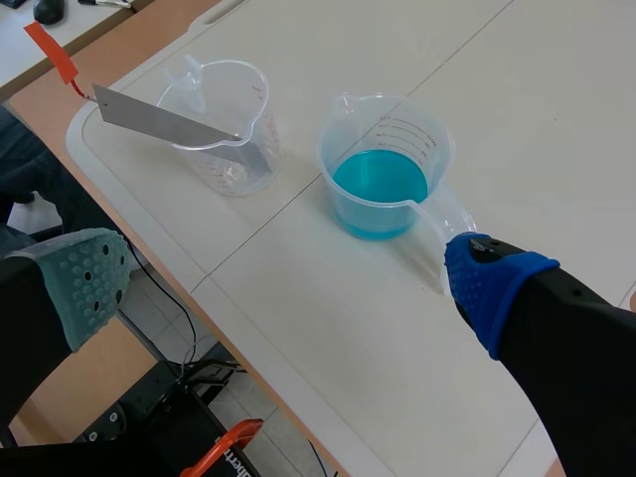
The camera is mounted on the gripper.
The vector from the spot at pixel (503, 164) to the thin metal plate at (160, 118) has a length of 0.295 m.
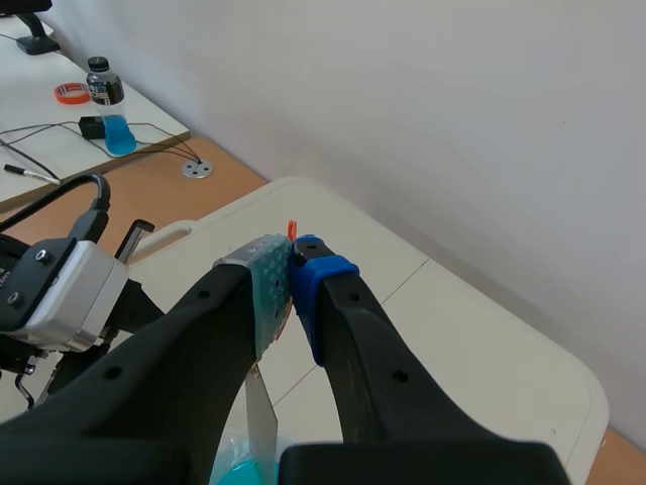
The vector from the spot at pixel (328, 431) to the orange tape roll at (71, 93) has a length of 1.194 m.
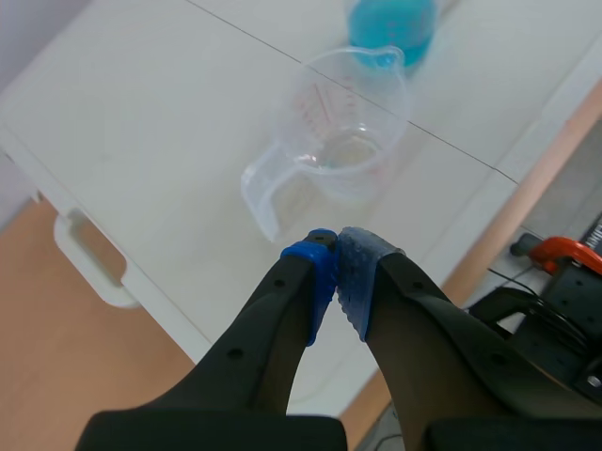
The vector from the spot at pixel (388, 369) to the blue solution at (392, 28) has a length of 0.279 m.
